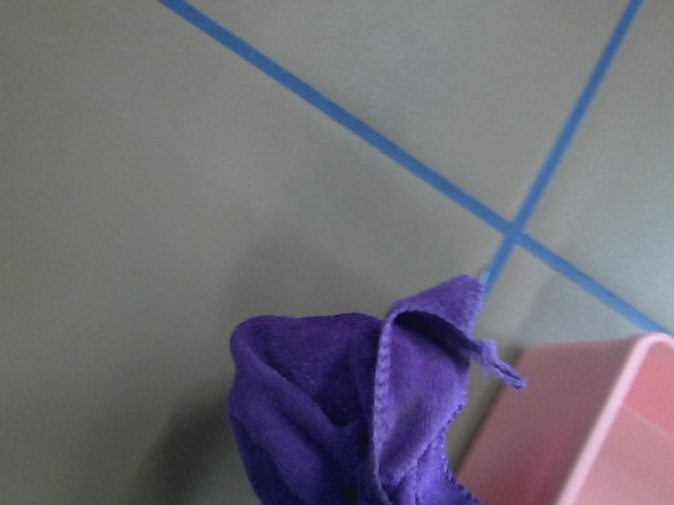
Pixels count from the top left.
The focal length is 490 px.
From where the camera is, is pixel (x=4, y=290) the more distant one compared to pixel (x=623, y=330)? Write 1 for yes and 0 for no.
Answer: 0
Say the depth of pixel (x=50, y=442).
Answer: Roughly 26.1 cm.
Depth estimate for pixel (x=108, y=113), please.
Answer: Roughly 28.7 cm.
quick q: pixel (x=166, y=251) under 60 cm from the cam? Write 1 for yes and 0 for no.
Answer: 1
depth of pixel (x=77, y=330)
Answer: Roughly 27.0 cm.
